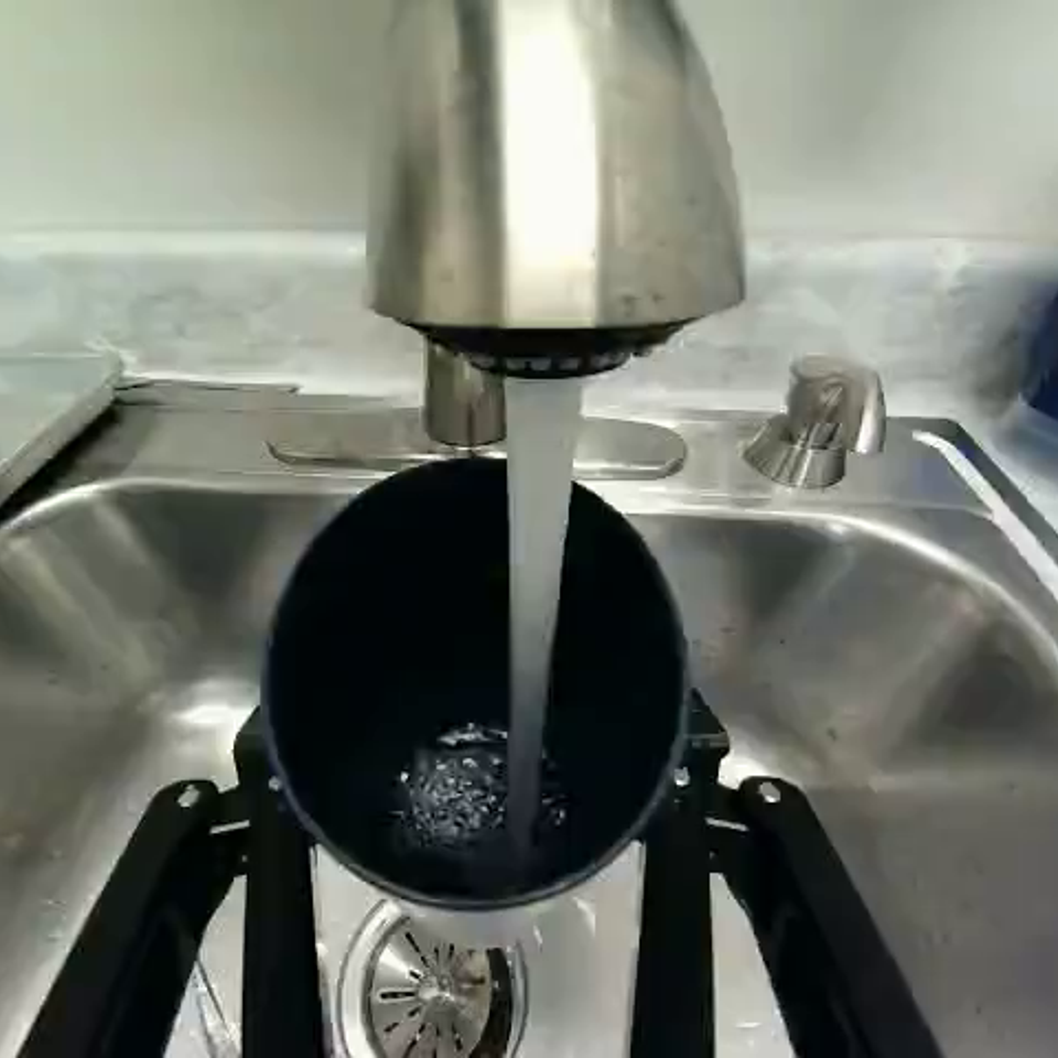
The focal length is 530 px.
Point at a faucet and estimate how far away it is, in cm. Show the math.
Pixel: (834, 417)
Opposite edges: (793, 486), (860, 367)
Span in pixels = √((860 - 793)² + (486 - 367)²) = 137 px
Physical span ≈ 6.8 cm
Distance from the camera = focal length · physical span / span in pixels = 530 · 6.8 / 137 = 26.3 cm
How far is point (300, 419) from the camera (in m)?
0.351
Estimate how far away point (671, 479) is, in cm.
30.4
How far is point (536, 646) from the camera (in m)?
0.113
